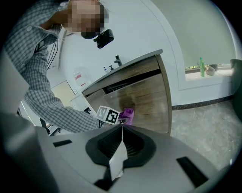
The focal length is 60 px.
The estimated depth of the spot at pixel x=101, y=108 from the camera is 9.8 inches.
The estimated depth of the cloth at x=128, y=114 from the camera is 13.5 inches.
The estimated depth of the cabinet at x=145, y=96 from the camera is 10.7 inches.
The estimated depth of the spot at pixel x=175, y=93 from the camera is 23.0 inches.
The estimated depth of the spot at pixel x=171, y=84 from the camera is 22.0 inches.
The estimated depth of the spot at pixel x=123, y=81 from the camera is 12.5 inches.
